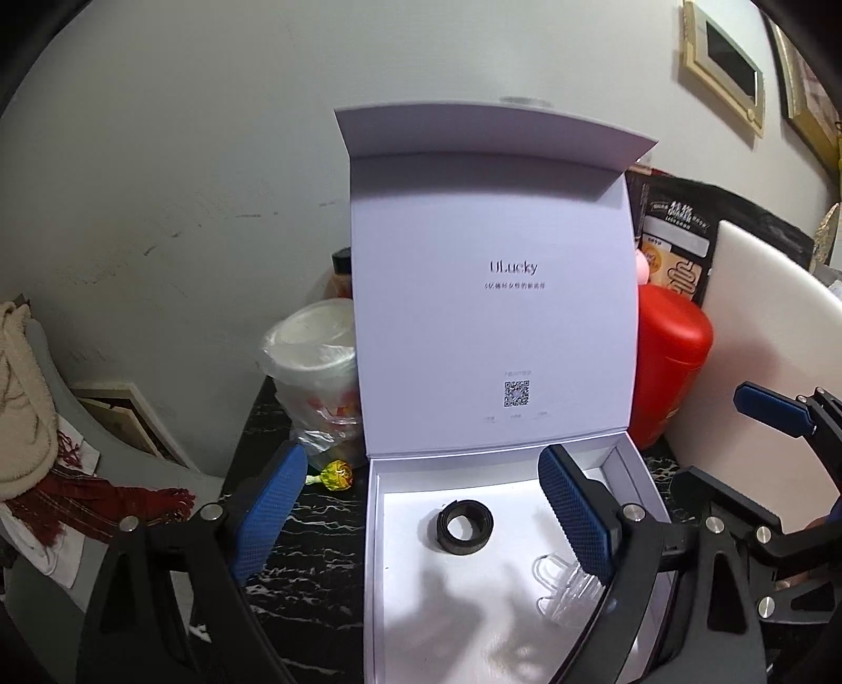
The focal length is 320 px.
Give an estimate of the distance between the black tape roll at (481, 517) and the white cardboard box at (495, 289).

17.3 cm.

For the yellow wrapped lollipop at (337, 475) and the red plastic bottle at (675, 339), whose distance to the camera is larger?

The yellow wrapped lollipop.

